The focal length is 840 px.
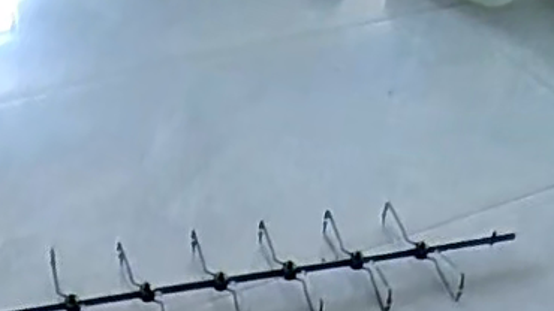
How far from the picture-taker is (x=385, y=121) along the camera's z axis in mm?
1392

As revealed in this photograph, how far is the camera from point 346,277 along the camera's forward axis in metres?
1.04

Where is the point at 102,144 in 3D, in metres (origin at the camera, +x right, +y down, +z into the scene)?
(-0.267, -0.017, 1.291)

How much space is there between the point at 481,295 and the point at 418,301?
7.9 cm

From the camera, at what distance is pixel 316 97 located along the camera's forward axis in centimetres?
134.5

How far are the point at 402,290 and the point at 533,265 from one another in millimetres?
182

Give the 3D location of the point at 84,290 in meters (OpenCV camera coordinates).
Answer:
(-0.227, 0.160, 1.002)

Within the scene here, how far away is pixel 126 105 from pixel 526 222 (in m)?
0.61

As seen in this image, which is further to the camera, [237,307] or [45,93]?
[45,93]

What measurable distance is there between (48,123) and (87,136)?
62mm

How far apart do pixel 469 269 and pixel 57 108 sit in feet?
2.15

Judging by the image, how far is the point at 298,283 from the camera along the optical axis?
102.4cm

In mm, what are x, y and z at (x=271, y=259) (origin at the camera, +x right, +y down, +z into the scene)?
(-7, 132, 1079)

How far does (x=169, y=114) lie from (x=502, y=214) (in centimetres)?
52.0

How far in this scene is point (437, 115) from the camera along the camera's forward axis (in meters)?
1.44

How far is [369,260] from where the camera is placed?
1047 millimetres

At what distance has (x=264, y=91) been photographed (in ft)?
4.38

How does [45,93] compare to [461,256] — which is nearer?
[461,256]

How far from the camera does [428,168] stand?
143.5cm

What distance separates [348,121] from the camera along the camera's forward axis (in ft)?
4.48
